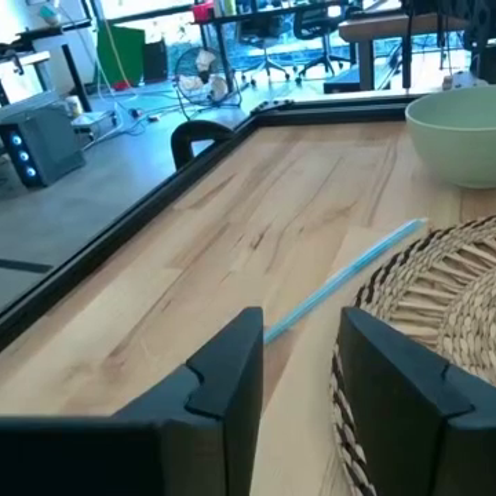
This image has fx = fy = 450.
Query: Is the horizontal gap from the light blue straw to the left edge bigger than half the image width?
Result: Yes
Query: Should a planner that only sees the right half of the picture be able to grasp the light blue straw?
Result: Yes
